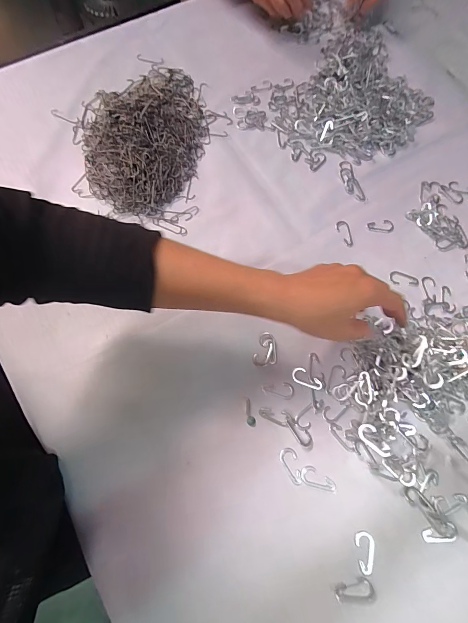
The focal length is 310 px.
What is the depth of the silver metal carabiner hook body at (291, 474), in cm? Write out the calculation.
Edge pixels: (287, 447), (295, 485)
Real size: about 4.2 cm
Size in pixels = sqrt((295 - 287)^2 + (485 - 447)^2) = 39 px
Distance from the camera = focal length * real size / size in pixels = 310 * 4.2 / 39 = 33.4 cm
